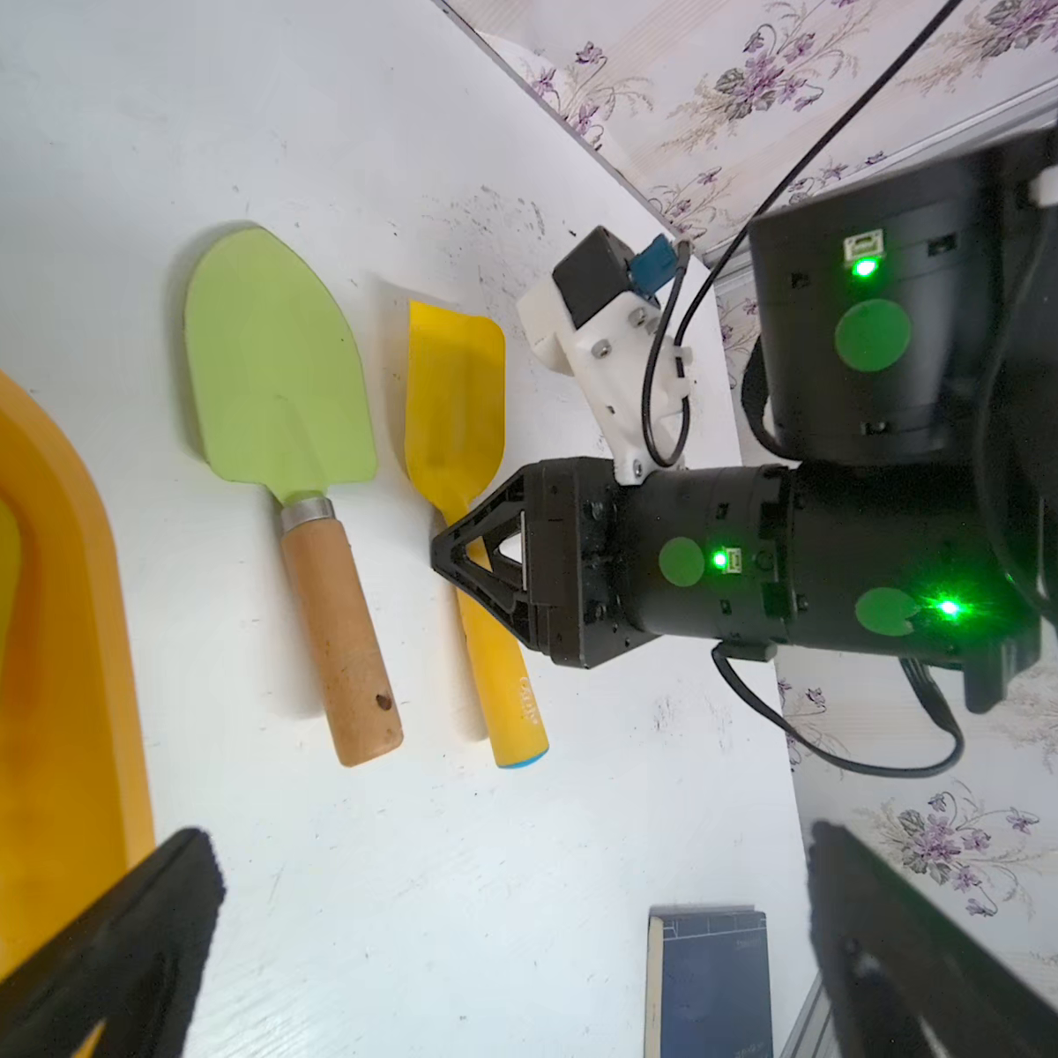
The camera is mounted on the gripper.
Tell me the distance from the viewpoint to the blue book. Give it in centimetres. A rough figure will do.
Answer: I'd estimate 40 centimetres.
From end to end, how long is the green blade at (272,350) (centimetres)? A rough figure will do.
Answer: close to 10 centimetres
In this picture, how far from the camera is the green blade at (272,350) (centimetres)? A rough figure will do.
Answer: That's 23 centimetres.
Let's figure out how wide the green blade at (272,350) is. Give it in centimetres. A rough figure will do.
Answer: That'd be about 7 centimetres.
